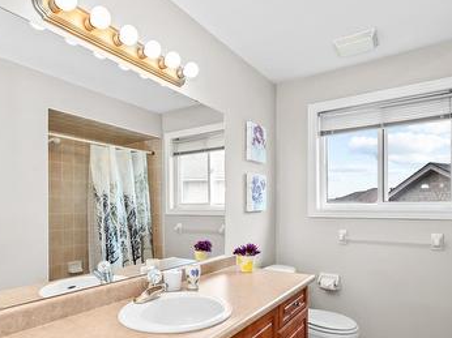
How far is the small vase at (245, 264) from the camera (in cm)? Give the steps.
Opposite edges: (236, 263), (254, 263)
Actual size ≈ 12.4 cm
Size in pixels = 254 - 236 = 18 px
Focal length ≈ 310 px
Depth = focal length * actual size / size in pixels = 310 * 12.4 / 18 = 213.6 cm
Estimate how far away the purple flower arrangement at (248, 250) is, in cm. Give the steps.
Opposite edges: (232, 252), (261, 252)
Actual size ≈ 19.0 cm
Size in pixels = 261 - 232 = 29 px
Depth = focal length * actual size / size in pixels = 310 * 19.0 / 29 = 203.1 cm
